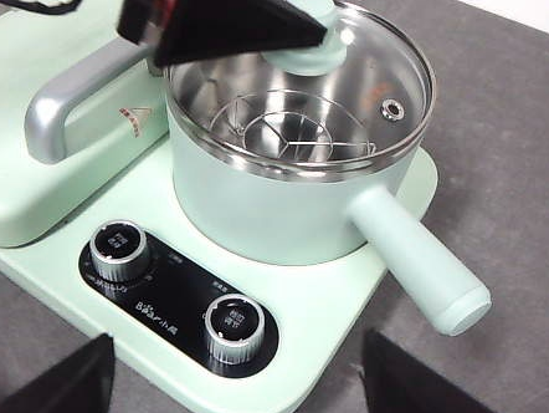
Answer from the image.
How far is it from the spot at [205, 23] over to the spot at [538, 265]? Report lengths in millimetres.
318 millimetres

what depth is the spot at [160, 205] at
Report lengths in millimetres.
371 millimetres

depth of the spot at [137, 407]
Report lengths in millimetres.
340 millimetres

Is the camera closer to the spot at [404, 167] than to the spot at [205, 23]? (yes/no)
No

